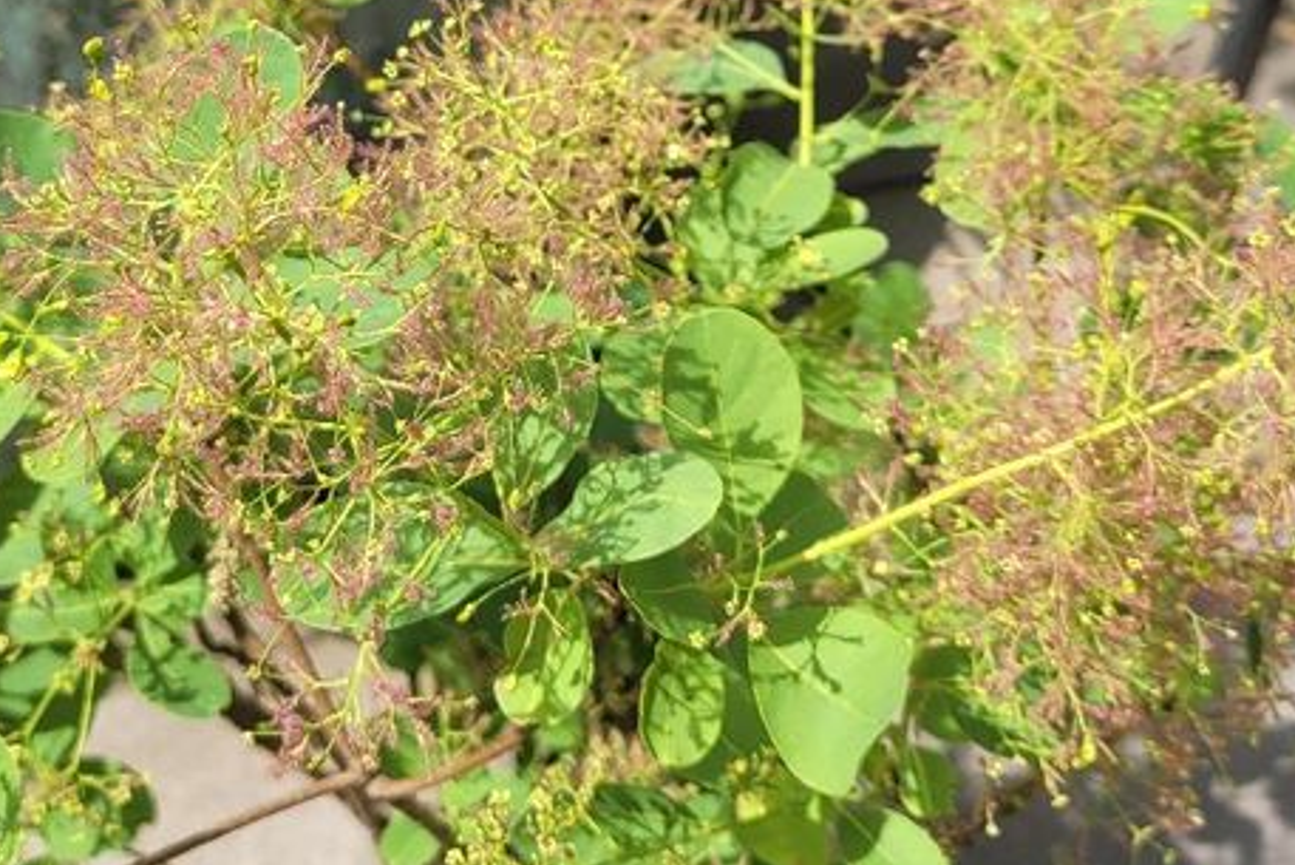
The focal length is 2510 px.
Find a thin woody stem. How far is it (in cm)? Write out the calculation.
Location: (1021, 466)
Edge pixels: (772, 568), (1259, 358)
Apparent size = sqrt((1259 - 772)^2 + (568 - 358)^2) = 530 px
Real size ≈ 14.0 cm
Depth = focal length * real size / apparent size = 2510 * 14.0 / 530 = 66.3 cm
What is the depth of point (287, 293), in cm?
62.8
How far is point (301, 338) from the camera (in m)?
0.617
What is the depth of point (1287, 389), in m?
0.642
